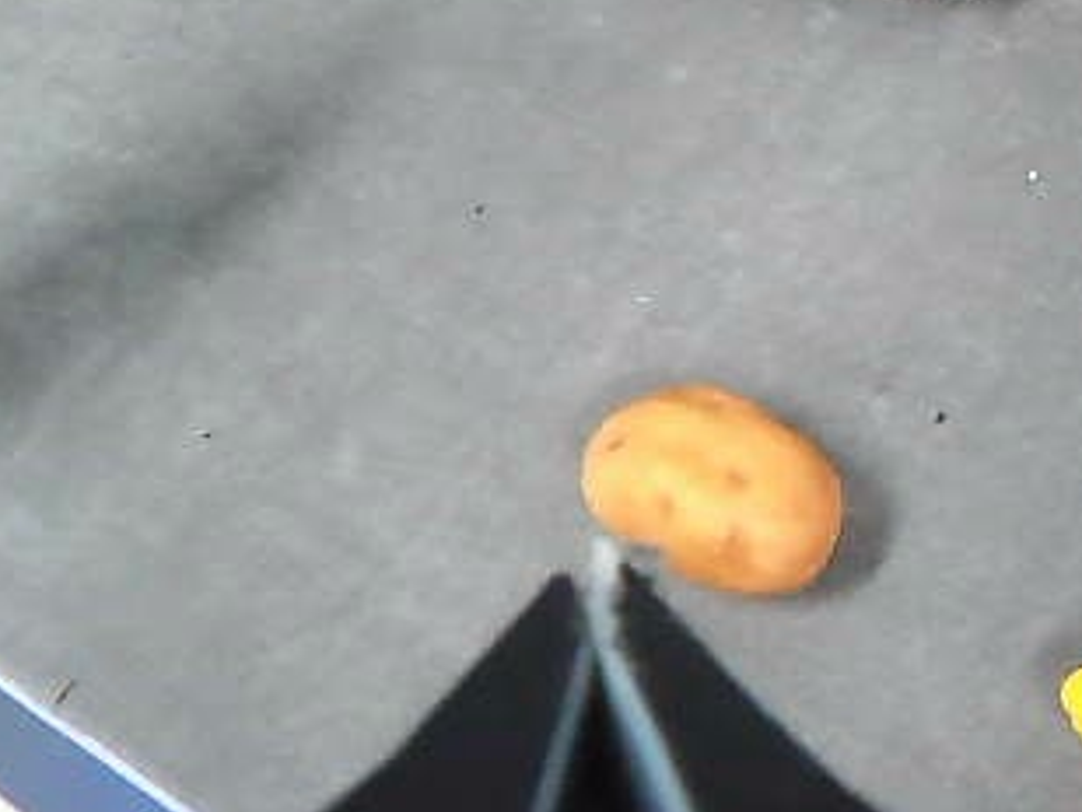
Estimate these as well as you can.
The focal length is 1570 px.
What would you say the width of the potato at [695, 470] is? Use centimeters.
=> 5.9
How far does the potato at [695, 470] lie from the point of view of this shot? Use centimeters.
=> 50.9
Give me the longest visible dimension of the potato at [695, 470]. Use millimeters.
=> 87
